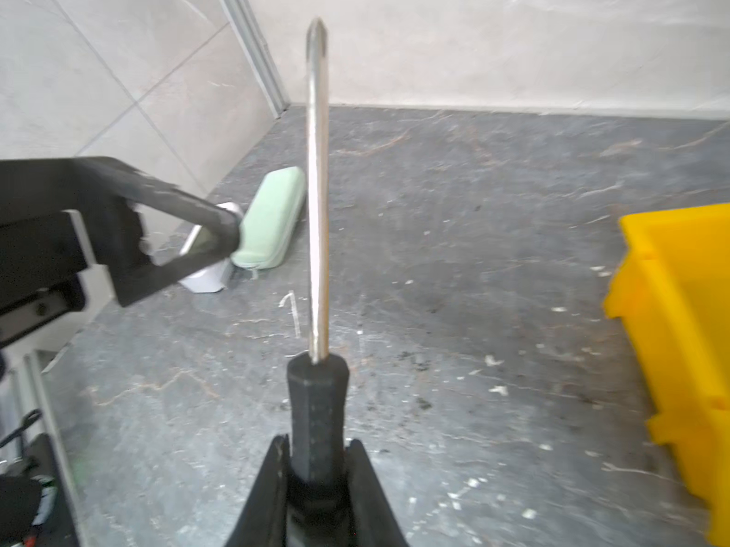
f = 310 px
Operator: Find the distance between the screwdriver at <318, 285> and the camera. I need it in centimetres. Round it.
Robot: 7cm
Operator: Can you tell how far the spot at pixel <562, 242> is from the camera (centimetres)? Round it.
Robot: 35cm
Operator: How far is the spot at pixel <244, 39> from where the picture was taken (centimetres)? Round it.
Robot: 65cm
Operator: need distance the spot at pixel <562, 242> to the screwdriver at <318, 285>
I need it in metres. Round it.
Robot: 0.35m
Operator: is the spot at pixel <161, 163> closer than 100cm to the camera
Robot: Yes
